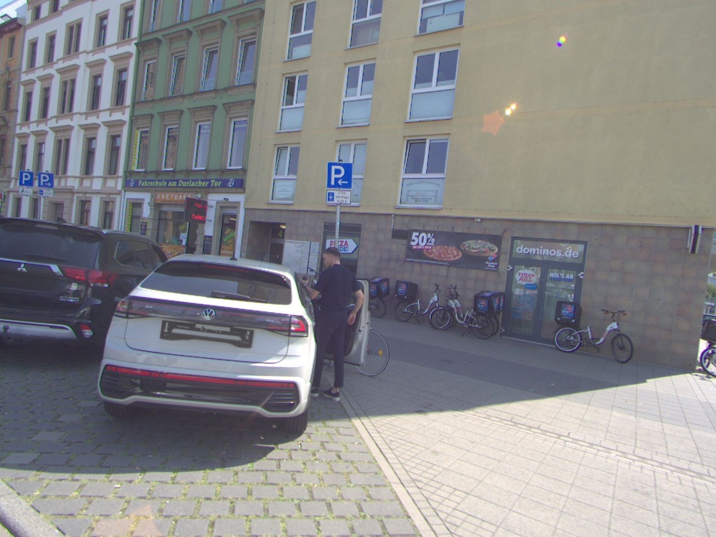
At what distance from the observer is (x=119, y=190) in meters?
23.4

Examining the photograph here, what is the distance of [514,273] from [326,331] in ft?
29.0

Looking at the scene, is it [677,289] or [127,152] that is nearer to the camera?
[677,289]

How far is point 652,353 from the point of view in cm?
1063

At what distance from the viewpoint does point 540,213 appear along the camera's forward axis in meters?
12.1

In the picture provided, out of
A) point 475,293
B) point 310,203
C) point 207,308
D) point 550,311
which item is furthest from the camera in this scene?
point 310,203

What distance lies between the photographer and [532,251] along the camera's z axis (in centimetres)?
1228

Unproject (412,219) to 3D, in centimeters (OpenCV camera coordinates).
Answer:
(175, -150, 1428)

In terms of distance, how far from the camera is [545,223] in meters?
12.1

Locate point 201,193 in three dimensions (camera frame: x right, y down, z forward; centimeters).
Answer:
(-698, -322, 1985)

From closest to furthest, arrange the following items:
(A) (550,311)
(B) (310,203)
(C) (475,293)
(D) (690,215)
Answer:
(D) (690,215), (A) (550,311), (C) (475,293), (B) (310,203)

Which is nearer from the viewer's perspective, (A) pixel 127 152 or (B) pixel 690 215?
(B) pixel 690 215

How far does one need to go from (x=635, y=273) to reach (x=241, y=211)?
1426 cm

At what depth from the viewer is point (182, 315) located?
128 inches

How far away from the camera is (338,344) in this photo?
5.28 meters

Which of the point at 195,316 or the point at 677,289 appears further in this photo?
the point at 677,289

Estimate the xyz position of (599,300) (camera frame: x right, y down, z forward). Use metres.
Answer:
(6.22, 0.80, 11.31)

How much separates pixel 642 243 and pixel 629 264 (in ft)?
1.88

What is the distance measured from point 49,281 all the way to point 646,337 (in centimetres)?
1207

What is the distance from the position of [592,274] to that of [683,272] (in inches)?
75.5

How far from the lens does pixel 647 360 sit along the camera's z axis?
10.7 meters

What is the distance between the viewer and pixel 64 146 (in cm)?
2700

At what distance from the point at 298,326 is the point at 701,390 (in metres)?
8.40
